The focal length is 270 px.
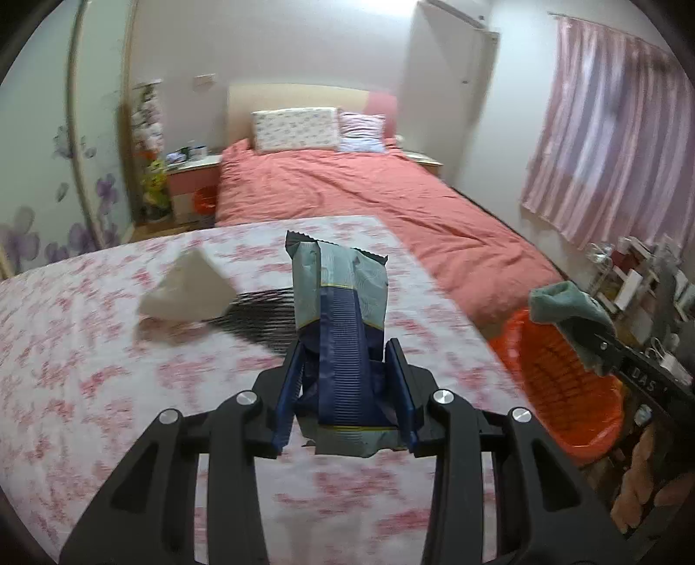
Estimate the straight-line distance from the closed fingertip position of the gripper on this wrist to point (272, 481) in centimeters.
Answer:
13.2

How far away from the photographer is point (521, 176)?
6.960 feet

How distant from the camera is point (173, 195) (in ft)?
5.226

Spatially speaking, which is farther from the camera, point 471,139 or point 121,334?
point 471,139

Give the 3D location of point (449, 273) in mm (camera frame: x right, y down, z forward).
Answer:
(340, -36, 842)

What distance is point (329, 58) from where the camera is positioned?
1624 mm

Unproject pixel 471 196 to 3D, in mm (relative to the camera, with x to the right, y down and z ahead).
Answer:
(1481, -1038, 2811)

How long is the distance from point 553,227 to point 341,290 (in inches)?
107.30

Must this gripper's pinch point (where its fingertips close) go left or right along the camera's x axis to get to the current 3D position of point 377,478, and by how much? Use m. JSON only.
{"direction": "right", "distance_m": 0.024}

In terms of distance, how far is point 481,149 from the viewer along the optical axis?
2481 millimetres

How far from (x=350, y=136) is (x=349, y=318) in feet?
7.221

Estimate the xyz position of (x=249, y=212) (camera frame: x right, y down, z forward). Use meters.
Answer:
(-0.402, -0.296, 1.024)

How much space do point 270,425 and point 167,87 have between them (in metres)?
2.387

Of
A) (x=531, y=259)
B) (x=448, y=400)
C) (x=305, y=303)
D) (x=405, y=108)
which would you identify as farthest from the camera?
(x=405, y=108)

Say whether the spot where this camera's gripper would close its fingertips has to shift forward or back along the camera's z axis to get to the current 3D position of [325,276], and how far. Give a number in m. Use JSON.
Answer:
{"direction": "back", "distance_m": 0.022}

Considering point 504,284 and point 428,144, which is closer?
point 504,284

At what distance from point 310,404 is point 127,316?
0.989 feet

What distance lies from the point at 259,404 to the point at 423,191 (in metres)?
1.598

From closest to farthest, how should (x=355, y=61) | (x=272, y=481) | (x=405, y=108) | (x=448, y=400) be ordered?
(x=448, y=400) → (x=272, y=481) → (x=355, y=61) → (x=405, y=108)

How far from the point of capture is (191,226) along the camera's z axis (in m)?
1.737

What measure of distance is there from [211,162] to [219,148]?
1.088 ft

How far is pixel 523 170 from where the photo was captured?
6.849ft

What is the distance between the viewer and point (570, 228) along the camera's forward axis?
168.0cm

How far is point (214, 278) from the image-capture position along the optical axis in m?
0.249

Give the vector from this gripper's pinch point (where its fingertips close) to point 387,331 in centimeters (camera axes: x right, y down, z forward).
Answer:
(4.5, 1.9, 16.3)

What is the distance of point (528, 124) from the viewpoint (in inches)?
72.40

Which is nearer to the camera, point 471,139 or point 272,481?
point 272,481
